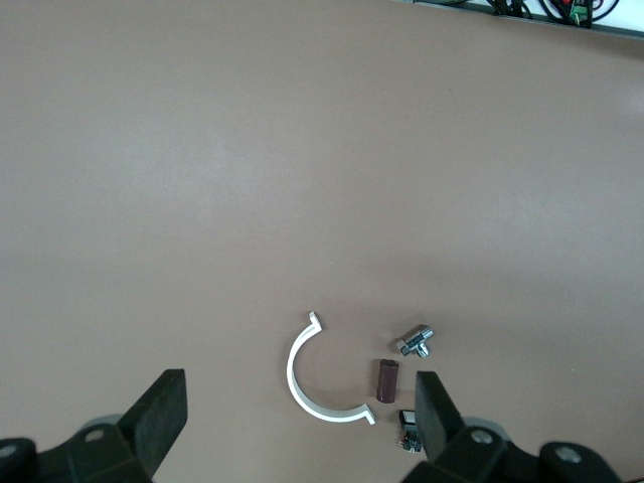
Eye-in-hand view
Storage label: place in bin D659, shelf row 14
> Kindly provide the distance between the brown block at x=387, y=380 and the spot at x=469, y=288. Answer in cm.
19.4 cm
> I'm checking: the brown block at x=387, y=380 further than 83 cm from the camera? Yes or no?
no
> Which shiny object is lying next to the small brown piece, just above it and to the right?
A small metal fitting is lying next to the brown piece.
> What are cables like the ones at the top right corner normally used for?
Carrying power or signals
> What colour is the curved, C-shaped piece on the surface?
The curved piece is white.
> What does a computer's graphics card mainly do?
It mainly processes and produces the images shown on the screen.
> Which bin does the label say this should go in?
It should go in bin D659.
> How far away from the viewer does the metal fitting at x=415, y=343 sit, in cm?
60.4 cm
